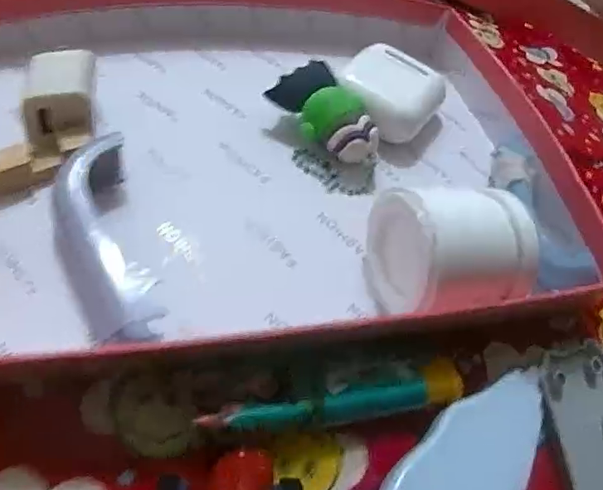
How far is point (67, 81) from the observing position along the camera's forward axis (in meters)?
0.155

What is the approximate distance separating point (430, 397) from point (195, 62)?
16.8 centimetres

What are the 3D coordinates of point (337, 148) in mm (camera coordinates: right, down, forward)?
(13, -35, 184)

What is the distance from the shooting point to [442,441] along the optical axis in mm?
127

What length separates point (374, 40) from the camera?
253mm

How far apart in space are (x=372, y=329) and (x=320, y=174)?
0.078 metres

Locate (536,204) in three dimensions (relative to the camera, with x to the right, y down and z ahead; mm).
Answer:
(105, -23, 211)

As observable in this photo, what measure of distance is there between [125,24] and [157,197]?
105 millimetres

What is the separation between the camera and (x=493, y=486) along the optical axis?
4.87 inches

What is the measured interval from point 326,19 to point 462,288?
0.165 meters

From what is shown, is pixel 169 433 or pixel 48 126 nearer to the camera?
pixel 169 433

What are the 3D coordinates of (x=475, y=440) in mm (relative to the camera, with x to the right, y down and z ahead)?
(51, 52, 130)

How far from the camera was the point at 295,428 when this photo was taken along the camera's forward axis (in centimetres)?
12.2

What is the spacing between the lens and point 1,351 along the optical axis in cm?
12.0

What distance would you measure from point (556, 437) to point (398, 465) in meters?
0.068

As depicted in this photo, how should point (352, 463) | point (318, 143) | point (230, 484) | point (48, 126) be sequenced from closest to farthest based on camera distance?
point (230, 484), point (352, 463), point (48, 126), point (318, 143)

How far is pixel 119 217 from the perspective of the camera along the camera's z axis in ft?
0.509

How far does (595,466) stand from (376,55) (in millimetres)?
183

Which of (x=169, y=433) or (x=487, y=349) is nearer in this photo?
(x=169, y=433)

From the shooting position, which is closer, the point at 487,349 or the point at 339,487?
the point at 339,487

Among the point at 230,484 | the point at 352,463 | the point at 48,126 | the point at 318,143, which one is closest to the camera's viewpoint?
the point at 230,484

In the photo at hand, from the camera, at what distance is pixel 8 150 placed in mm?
148

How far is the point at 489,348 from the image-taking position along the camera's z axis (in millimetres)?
165
